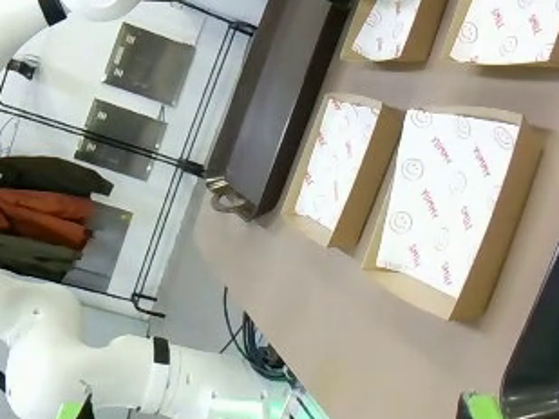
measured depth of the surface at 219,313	332.1 centimetres
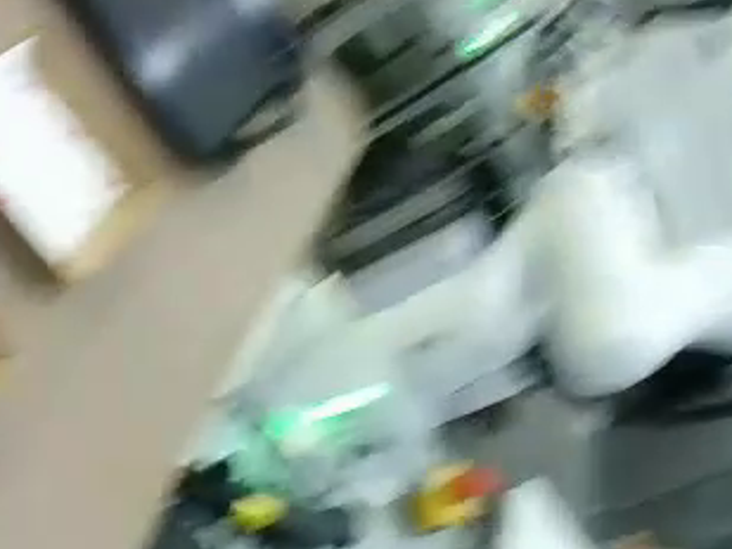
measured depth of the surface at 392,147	256.4 centimetres
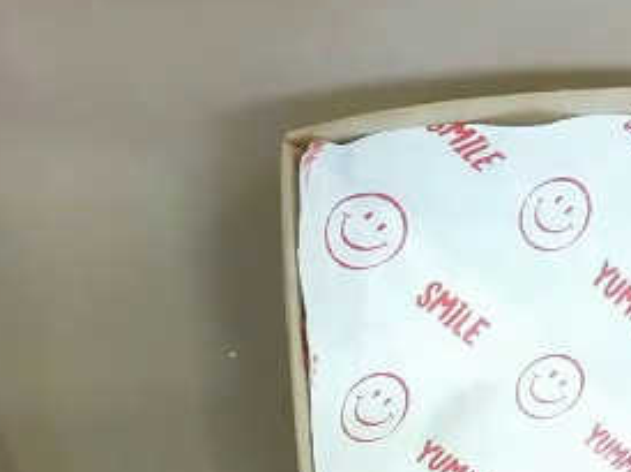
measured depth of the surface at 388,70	17.3 centimetres
